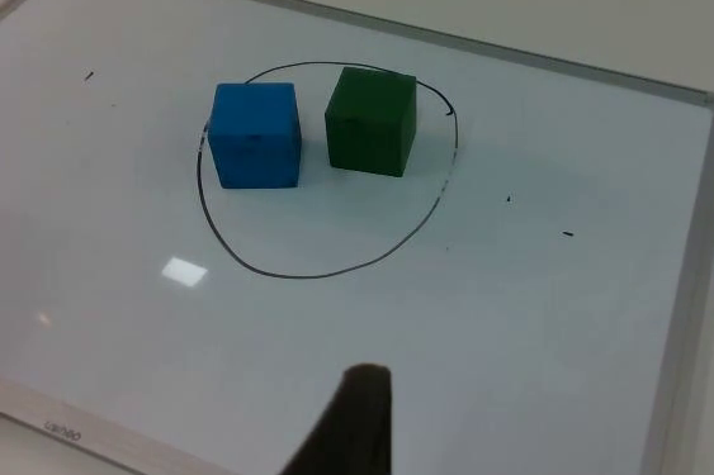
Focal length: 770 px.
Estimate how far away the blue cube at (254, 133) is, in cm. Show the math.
Real span ≈ 6.6 cm
Endpoints: (254, 84), (254, 188)
Span in the image = 188 - 84 = 104 px
Depth = focal length · real span / span in the image = 770 · 6.6 / 104 = 48.9 cm
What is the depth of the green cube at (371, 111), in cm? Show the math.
Real span ≈ 6.7 cm
Endpoints: (363, 171), (378, 69)
Span in the image = √((378 - 363)² + (171 - 69)²) = 103 px
Depth = focal length · real span / span in the image = 770 · 6.7 / 103 = 50.1 cm
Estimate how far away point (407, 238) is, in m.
0.476
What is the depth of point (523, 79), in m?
0.577
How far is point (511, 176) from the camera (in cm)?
51.0
